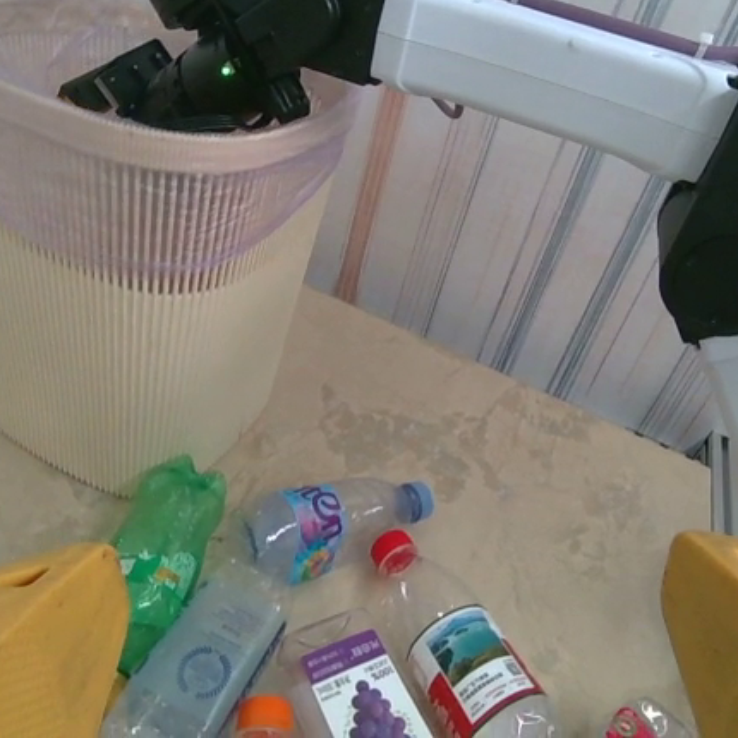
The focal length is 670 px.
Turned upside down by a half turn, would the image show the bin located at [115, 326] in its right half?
Yes
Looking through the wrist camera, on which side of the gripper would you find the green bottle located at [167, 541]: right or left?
Left
